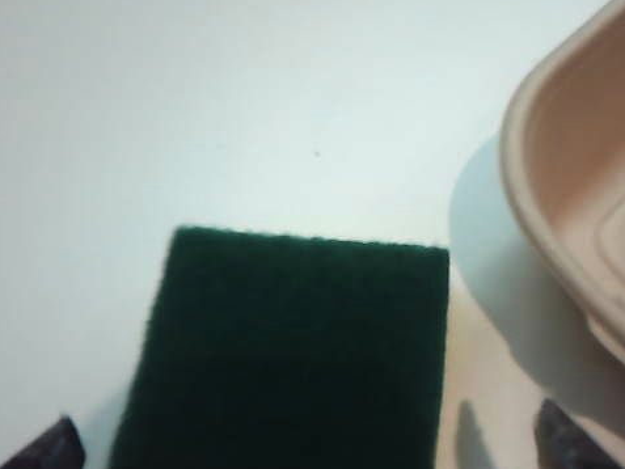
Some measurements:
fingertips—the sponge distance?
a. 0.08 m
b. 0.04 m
b. 0.04 m

